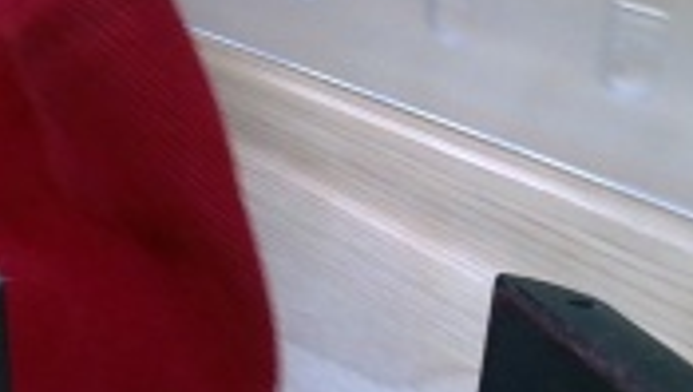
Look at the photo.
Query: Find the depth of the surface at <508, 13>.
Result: approx. 20 cm
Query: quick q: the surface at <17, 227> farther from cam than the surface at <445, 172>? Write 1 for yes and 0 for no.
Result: 0
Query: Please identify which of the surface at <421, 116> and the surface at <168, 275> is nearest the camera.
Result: the surface at <168, 275>
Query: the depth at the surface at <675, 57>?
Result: approx. 18 cm
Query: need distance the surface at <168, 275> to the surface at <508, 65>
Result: approx. 9 cm
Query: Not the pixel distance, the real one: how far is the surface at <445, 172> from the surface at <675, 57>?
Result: approx. 6 cm
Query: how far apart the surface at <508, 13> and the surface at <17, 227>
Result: approx. 12 cm
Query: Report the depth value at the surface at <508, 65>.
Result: approx. 21 cm
